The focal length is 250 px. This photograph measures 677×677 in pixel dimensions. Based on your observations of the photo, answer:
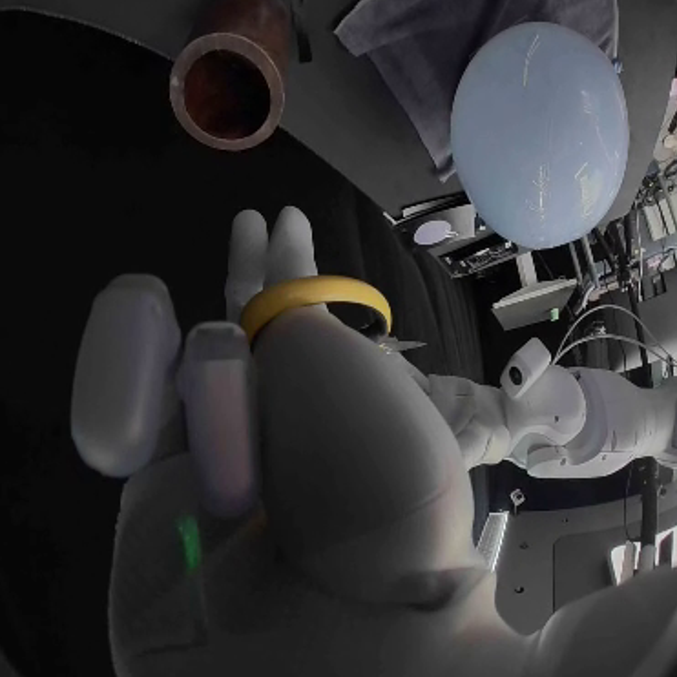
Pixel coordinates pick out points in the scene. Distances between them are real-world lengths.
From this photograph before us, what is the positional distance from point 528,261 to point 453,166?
149.4 cm

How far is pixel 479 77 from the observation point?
137mm

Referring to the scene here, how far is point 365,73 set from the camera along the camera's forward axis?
20.6 cm

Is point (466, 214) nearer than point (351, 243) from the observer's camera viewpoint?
Yes

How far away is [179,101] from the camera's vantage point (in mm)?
113

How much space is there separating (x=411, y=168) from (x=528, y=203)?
0.767 ft

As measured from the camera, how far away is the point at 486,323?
7.837 ft

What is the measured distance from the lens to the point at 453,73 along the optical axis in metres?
0.20

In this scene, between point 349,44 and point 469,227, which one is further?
point 469,227

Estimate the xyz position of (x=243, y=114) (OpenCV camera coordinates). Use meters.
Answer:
(-0.080, -0.153, 0.162)

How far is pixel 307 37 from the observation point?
15.7 centimetres

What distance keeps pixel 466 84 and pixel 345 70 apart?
0.13 meters

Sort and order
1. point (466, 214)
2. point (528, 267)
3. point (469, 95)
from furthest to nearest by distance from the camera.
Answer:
point (528, 267)
point (466, 214)
point (469, 95)

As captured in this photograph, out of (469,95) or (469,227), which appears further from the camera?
(469,227)

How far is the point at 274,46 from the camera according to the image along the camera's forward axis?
4.42 inches

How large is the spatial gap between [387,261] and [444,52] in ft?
2.90

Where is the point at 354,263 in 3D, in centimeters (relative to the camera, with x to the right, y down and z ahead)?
(6.1, -21.6, 86.5)

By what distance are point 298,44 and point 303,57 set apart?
0.041 ft

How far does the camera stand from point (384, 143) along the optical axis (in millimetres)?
298

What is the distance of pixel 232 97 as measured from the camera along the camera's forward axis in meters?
0.16

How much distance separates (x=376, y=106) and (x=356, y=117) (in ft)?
0.09

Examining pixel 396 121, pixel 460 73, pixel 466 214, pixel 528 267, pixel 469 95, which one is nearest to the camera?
pixel 469 95

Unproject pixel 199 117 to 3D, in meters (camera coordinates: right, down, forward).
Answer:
(-0.106, -0.135, 0.137)
